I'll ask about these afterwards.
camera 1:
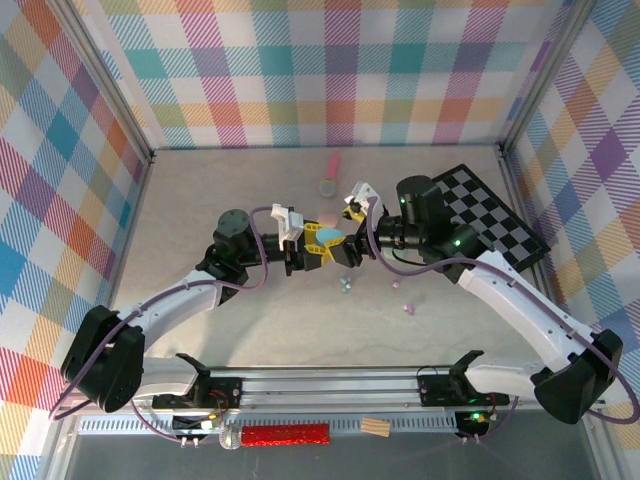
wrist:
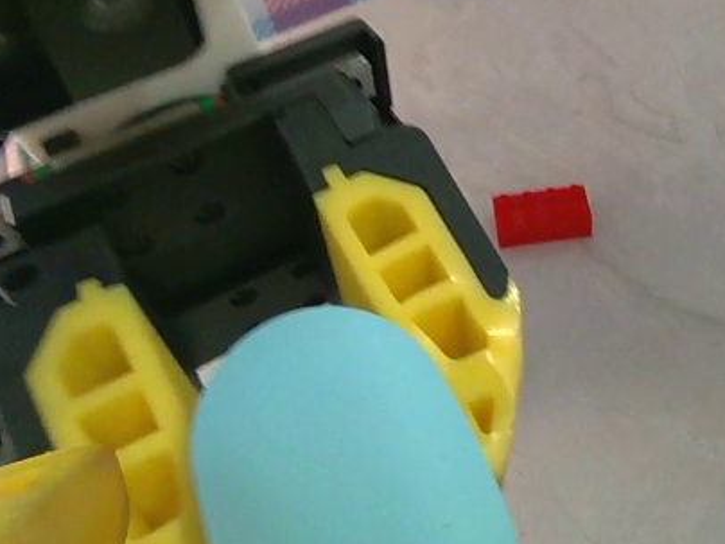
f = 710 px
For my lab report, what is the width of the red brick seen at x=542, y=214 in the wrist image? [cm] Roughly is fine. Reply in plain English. The breadth of the red brick seen at x=542, y=214 in the wrist image is about 4 cm.
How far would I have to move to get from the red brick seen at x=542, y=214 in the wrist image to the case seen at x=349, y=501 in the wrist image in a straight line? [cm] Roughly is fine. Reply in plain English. The real-world distance between the red brick seen at x=542, y=214 in the wrist image and the case seen at x=349, y=501 in the wrist image is approximately 39 cm.
